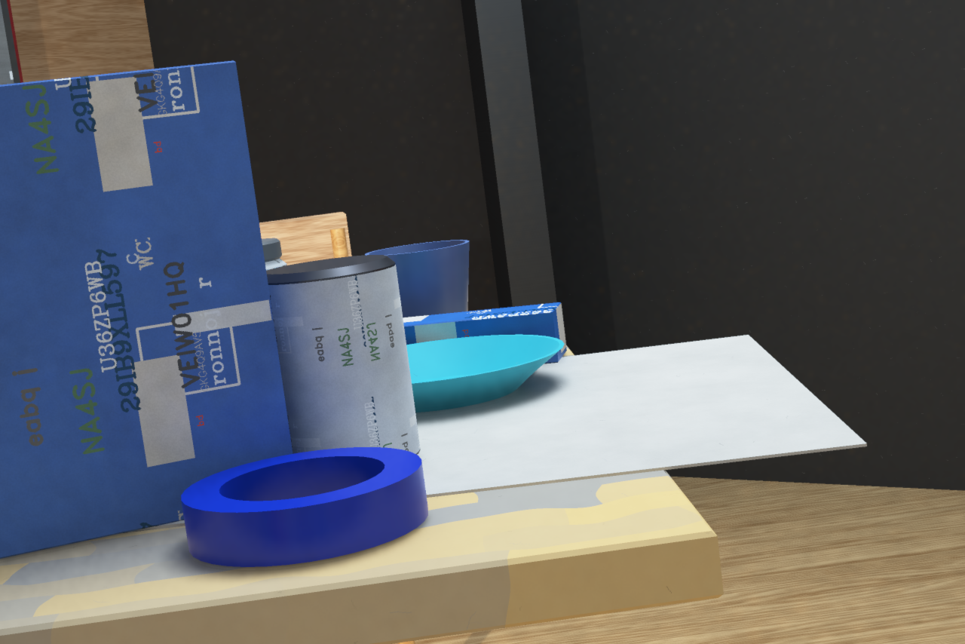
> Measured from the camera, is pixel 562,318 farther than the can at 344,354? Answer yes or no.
yes
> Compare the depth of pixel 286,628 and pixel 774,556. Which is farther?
pixel 774,556
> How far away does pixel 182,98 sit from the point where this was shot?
about 693 mm
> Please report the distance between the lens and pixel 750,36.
about 3492 mm
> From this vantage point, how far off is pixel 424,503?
about 657 mm
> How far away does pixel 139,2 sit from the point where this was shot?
about 4663 mm
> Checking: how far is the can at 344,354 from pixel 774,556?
about 2494 mm
